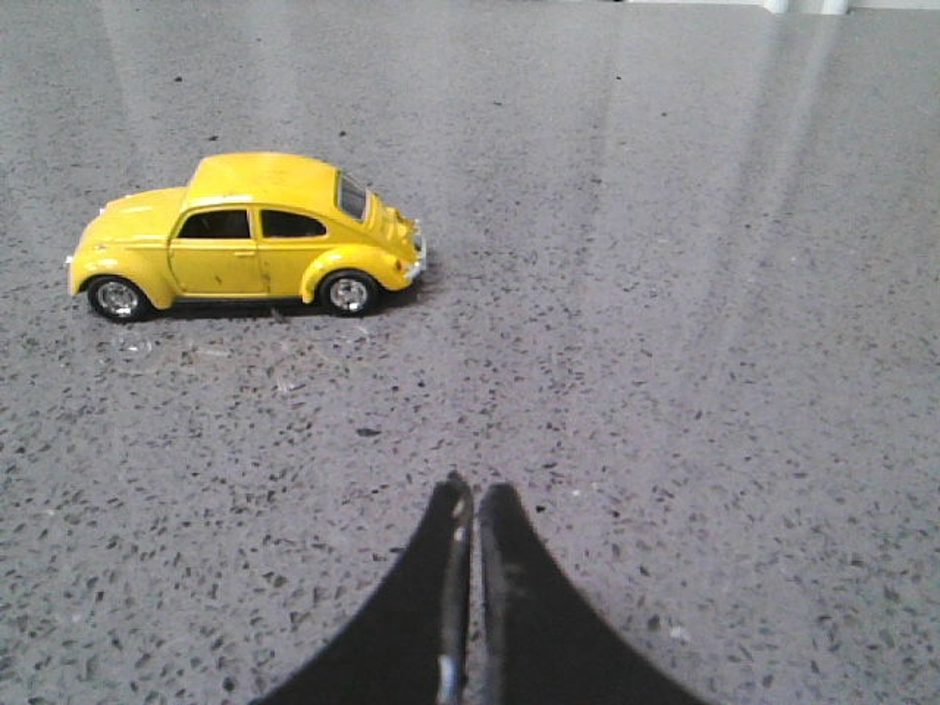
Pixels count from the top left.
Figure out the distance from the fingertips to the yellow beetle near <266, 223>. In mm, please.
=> 133 millimeters.
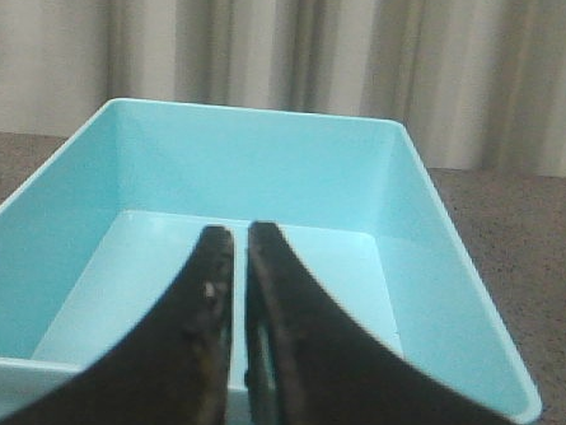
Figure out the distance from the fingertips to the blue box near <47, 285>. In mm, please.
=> 297 millimeters.
